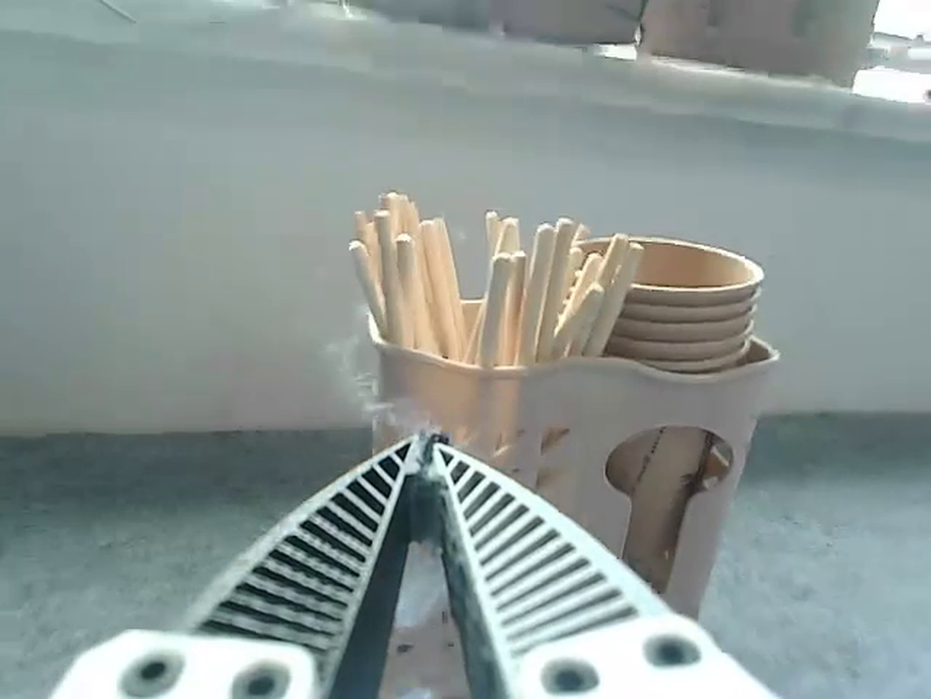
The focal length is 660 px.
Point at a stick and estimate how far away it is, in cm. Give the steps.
Pixel: (626, 275)
Opposite edges: (591, 356), (638, 243)
Apparent size = √((638 - 591)² + (356 - 243)²) = 122 px
Physical size ≈ 3.9 cm
Distance from the camera = focal length · physical size / apparent size = 660 · 3.9 / 122 = 21.1 cm
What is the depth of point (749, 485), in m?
0.459
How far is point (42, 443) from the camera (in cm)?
44.1
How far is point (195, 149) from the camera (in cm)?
40.8
